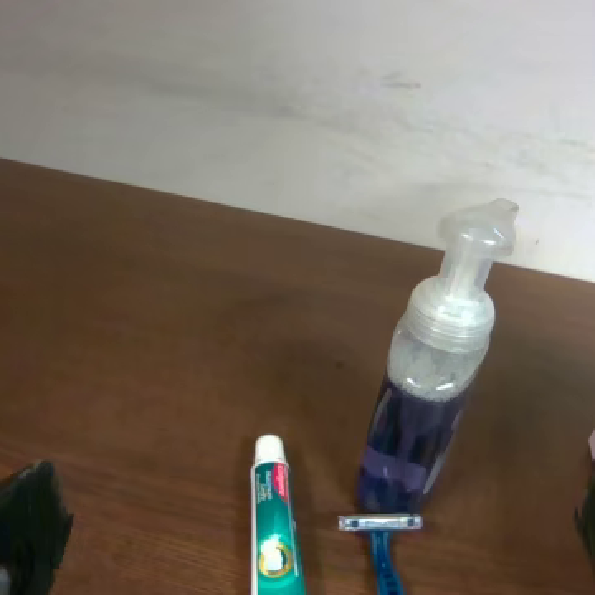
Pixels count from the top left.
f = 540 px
Starting from the current fingertip position, how should the arm move in the gripper frame to reach the toothpaste tube?
A. 2.6 cm left, 14.7 cm down, 9.4 cm forward B. 2.6 cm left, 14.7 cm up, 9.4 cm forward C. 2.6 cm right, 14.7 cm up, 9.4 cm forward D. 2.6 cm right, 14.7 cm down, 9.4 cm forward
A
In this wrist-cam shot, should you move up or down to point straight at the blue-handled razor?
A. down B. up
A
Quick one: lateral offset from the jaws to the blue-handled razor?
A. 2.7 cm right B. 2.7 cm left
A
How far back from the lens is the blue-handled razor?
A. 61.5 cm B. 28.6 cm
B
